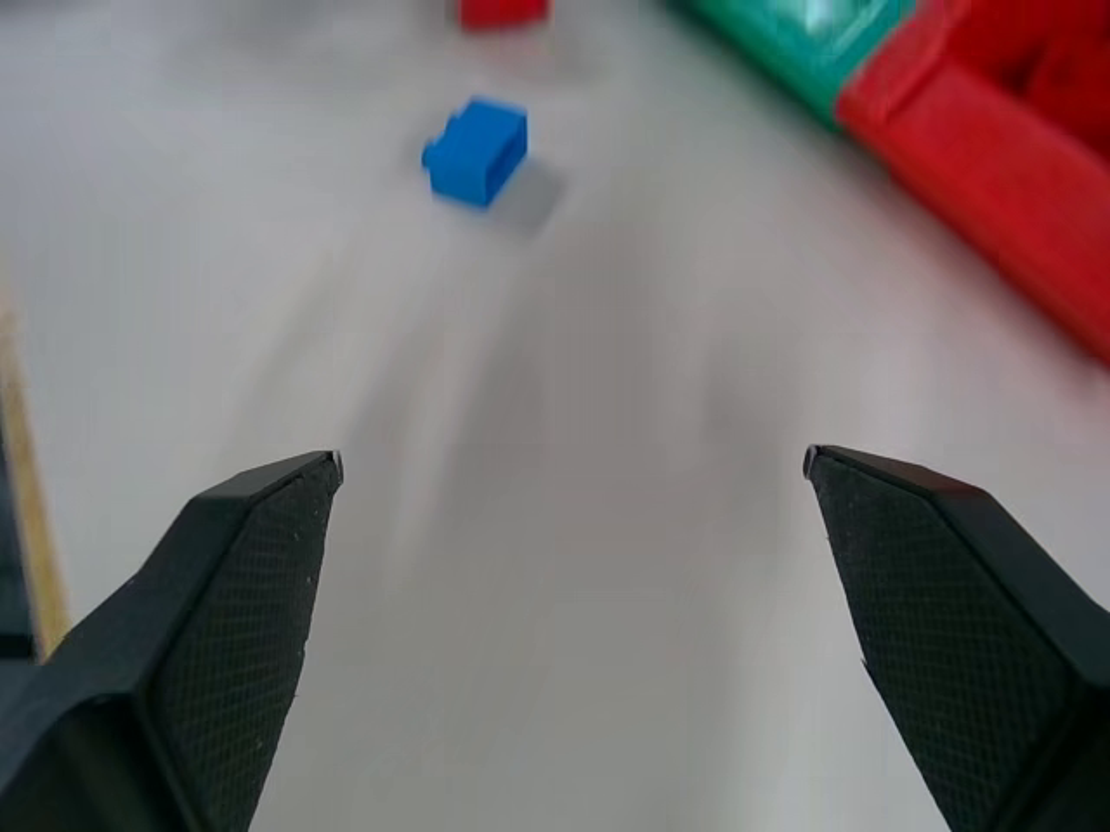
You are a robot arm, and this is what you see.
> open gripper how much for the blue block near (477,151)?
2.4 cm
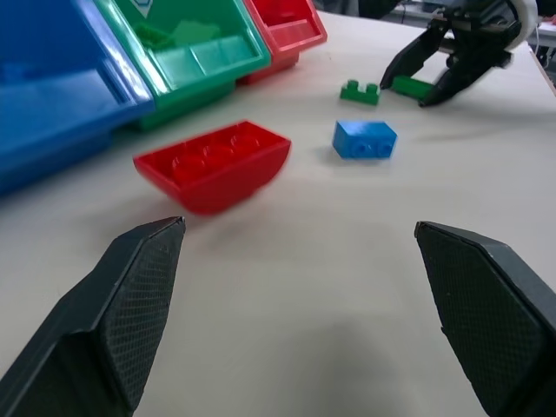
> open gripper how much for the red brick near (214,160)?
3.6 cm
